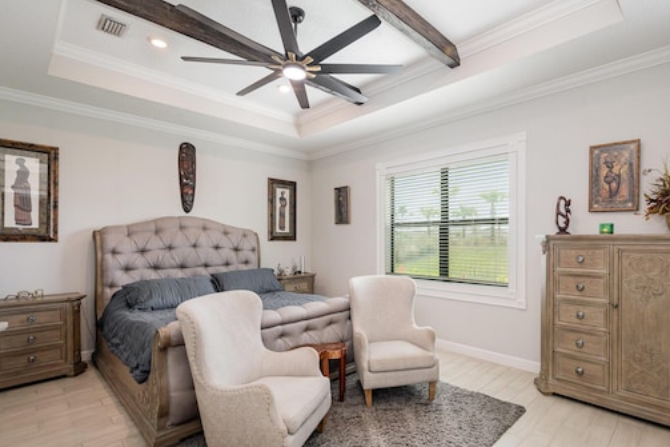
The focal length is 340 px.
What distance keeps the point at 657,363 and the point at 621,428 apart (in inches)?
19.7

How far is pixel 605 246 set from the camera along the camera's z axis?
7.58 ft

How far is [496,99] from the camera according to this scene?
3.32 meters

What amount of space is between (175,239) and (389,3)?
331cm

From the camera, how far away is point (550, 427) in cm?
211

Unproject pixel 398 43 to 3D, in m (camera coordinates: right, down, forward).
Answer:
(0.56, -1.52, 2.95)

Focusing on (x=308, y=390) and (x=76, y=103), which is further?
(x=76, y=103)

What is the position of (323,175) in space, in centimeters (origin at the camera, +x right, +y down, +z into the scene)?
(-15, -74, 545)

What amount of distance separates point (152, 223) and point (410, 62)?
3267 millimetres

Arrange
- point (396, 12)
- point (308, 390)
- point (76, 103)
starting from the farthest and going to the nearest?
point (76, 103)
point (396, 12)
point (308, 390)

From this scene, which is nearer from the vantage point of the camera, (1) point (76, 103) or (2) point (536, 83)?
(2) point (536, 83)

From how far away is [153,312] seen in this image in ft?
10.4

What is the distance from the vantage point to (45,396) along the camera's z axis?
2.93 m

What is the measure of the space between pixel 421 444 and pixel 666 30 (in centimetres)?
319

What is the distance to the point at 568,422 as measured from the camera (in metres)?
2.16

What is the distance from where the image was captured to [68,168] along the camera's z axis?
3.76 m

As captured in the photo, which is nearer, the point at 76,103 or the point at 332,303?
the point at 332,303

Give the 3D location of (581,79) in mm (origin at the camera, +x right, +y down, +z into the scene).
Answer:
(2121, -1226, 2799)

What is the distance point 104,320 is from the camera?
3430 mm

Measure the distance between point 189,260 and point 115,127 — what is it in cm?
164

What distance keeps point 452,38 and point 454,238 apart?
79.3 inches

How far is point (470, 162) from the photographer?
12.0 feet

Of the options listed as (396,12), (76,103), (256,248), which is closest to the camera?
(396,12)
